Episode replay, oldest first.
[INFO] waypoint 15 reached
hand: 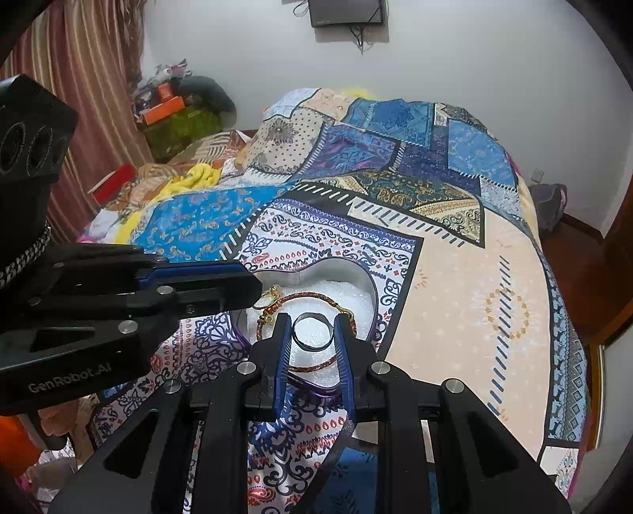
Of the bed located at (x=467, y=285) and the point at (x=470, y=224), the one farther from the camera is the point at (x=470, y=224).
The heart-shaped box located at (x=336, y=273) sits 178 mm from the camera.
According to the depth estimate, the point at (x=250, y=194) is 317 mm from the camera.
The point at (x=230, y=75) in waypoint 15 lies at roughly 1289 mm from the camera.
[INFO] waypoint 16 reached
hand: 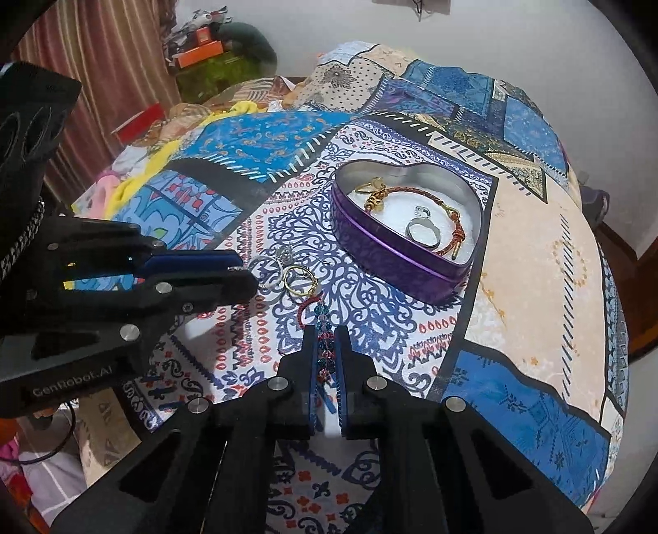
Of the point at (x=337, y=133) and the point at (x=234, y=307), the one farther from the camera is the point at (x=337, y=133).
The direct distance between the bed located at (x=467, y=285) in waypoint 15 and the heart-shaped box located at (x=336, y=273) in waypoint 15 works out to 127 mm.
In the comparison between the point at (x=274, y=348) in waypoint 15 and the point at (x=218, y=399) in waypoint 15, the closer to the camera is the point at (x=218, y=399) in waypoint 15.
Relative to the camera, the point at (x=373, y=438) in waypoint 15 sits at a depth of 110 mm.
